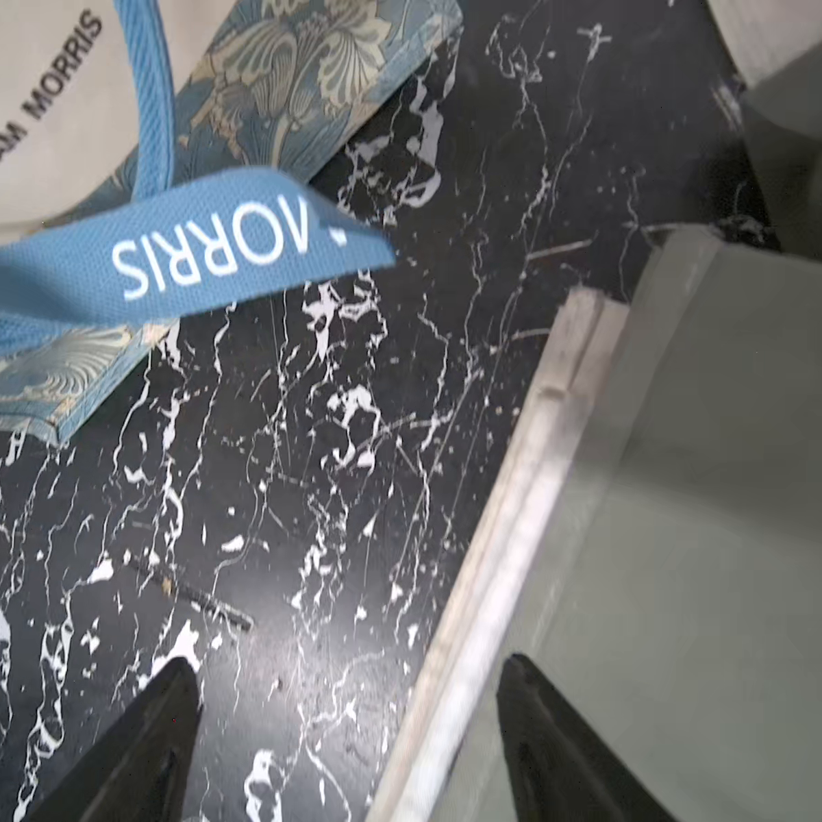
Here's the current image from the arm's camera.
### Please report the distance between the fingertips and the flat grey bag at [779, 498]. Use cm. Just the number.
14.2

